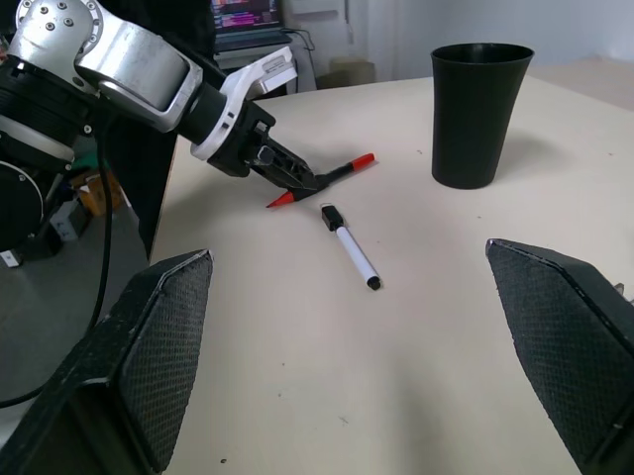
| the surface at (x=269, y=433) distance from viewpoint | 19.5 cm. |
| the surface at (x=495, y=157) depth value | 37.1 cm. |
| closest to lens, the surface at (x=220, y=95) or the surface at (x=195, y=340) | The surface at (x=195, y=340). |
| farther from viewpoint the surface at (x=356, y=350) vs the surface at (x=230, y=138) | The surface at (x=230, y=138). |
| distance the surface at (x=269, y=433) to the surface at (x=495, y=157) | 31.5 cm. |
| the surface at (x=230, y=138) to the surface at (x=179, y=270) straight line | 26.2 cm. |
